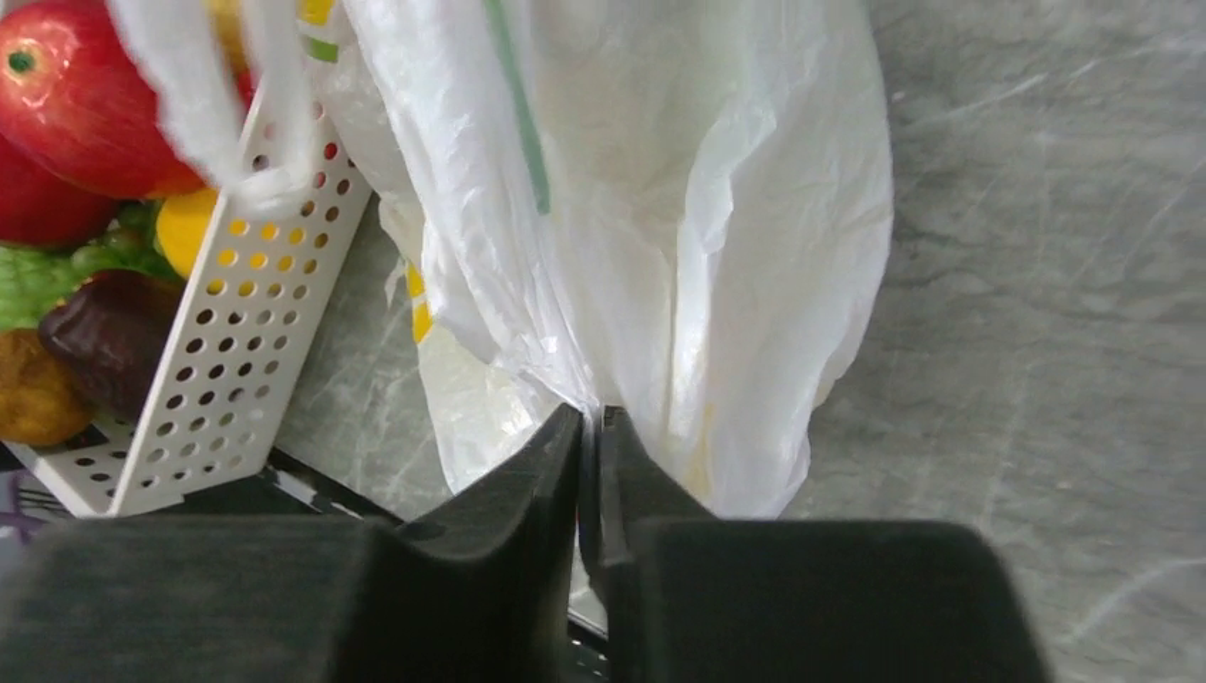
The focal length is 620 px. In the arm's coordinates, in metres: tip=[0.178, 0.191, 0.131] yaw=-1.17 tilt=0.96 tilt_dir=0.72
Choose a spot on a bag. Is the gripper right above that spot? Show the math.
Bag: pixel (642, 141)
Where the gripper would land: (717, 389)
Gap right in the picture ≈ 0.007 m (measured parallel to the ground, though from here the point appears left of the landing spot)
Gap up in the picture ≈ 0.070 m
Picture right, in the arm's axes = (cos(yaw), sin(yaw)) = (cos(-1.17), sin(-1.17)) = (0.390, -0.921)
Picture up, in the arm's axes = (-sin(yaw), cos(yaw)) = (0.921, 0.390)
Move = gap right × picture right + gap up × picture up = 0.007 × (0.390, -0.921) + 0.070 × (0.921, 0.390) = (0.067, 0.021) m
Goal = tip + move = (0.178, 0.191) + (0.067, 0.021) = (0.245, 0.212) m
Length of the move = √(0.067² + 0.021²) = 0.070 m
Lined up (within 0.02 m)? 0.070 ≥ 0.02, so no
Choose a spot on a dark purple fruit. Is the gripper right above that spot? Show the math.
Dark purple fruit: pixel (107, 330)
Where the gripper would land: (717, 389)
Gap right in the picture ≈ -0.255 m
Gap up in the picture ≈ 0.023 m
Picture right, in the arm's axes = (cos(yaw), sin(yaw)) = (cos(-1.17), sin(-1.17)) = (0.390, -0.921)
Picture up, in the arm's axes = (-sin(yaw), cos(yaw)) = (0.921, 0.390)
Move = gap right × picture right + gap up × picture up = -0.255 × (0.390, -0.921) + 0.023 × (0.921, 0.390) = (-0.078, 0.244) m
Goal = tip + move = (0.178, 0.191) + (-0.078, 0.244) = (0.100, 0.435) m
Length of the move = √((-0.078)² + 0.244²) = 0.256 m
Lined up (within 0.02 m)? 0.256 ≥ 0.02, so no
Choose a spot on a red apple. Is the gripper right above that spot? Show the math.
Red apple: pixel (51, 214)
Where the gripper would land: (717, 389)
Gap right in the picture ≈ -0.327 m
Gap up in the picture ≈ 0.085 m
Picture right, in the arm's axes = (cos(yaw), sin(yaw)) = (cos(-1.17), sin(-1.17)) = (0.390, -0.921)
Picture up, in the arm's axes = (-sin(yaw), cos(yaw)) = (0.921, 0.390)
Move = gap right × picture right + gap up × picture up = -0.327 × (0.390, -0.921) + 0.085 × (0.921, 0.390) = (-0.049, 0.334) m
Goal = tip + move = (0.178, 0.191) + (-0.049, 0.334) = (0.129, 0.525) m
Length of the move = √((-0.049)² + 0.334²) = 0.338 m
Lined up (within 0.02 m)? 0.338 ≥ 0.02, so no
